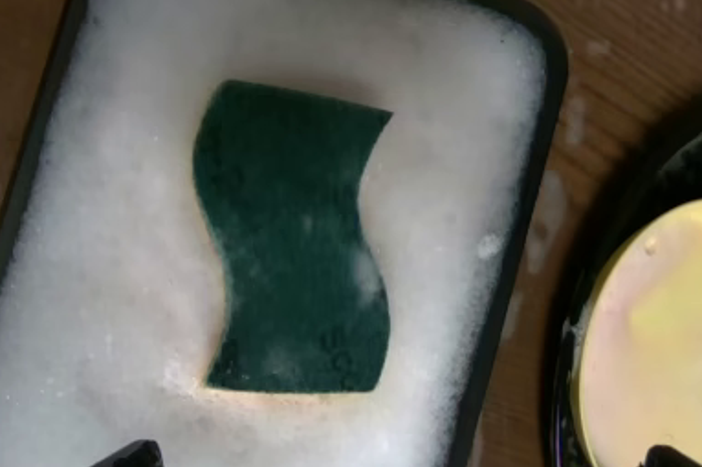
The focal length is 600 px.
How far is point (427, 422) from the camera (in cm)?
25.0
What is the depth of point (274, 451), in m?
0.228
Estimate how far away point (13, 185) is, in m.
0.192
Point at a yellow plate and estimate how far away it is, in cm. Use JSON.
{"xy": [701, 341], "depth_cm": 34.6}
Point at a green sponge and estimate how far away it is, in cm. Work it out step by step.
Location: (285, 140)
Opposite edges: (292, 92), (292, 390)
Span in the image = 390 − 92 = 298 px
True span ≈ 11.1 cm
Depth = focal length × true span / span in the image = 600 × 11.1 / 298 = 22.3 cm
